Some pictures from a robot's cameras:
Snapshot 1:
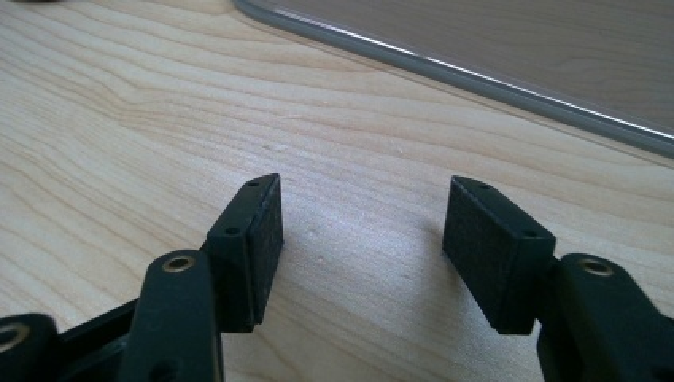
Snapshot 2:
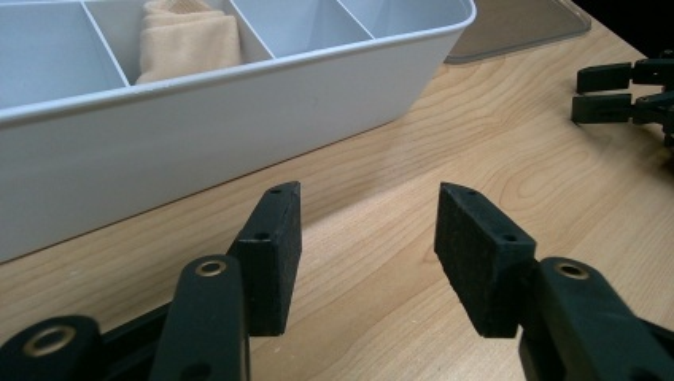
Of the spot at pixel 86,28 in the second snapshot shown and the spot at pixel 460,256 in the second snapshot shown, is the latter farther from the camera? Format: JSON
{"answer": false}

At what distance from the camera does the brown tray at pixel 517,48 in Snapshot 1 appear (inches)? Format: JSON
{"answer_in": 6.0}

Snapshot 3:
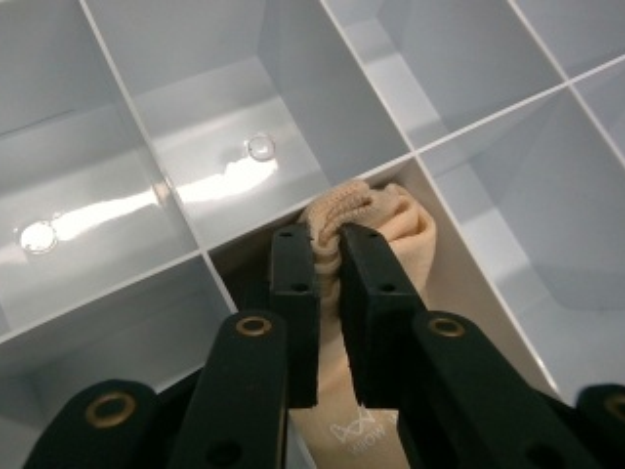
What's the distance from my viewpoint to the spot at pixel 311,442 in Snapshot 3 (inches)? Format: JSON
{"answer_in": 3.9}

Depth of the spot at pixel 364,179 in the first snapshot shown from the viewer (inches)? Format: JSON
{"answer_in": 4.7}

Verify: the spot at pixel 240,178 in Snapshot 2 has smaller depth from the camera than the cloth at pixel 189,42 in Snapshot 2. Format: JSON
{"answer": false}

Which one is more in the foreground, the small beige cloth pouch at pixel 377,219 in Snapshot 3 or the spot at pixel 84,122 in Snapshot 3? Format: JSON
{"answer": "small beige cloth pouch at pixel 377,219 in Snapshot 3"}

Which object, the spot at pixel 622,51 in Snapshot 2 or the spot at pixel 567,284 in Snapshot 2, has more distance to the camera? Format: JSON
{"answer": "spot at pixel 622,51 in Snapshot 2"}

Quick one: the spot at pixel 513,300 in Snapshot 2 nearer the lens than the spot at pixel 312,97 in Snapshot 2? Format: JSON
{"answer": true}

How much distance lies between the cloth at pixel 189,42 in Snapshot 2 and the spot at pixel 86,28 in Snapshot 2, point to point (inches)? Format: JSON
{"answer_in": 1.7}

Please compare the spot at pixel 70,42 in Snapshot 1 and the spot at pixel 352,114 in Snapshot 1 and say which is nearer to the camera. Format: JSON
{"answer": "spot at pixel 352,114 in Snapshot 1"}

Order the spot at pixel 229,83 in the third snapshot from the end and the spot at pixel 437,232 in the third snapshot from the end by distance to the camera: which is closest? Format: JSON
{"answer": "spot at pixel 437,232 in the third snapshot from the end"}

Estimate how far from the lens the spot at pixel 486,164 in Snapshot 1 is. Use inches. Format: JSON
{"answer_in": 4.8}

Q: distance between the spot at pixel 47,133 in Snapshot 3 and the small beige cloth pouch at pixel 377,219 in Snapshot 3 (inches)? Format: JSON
{"answer_in": 4.9}

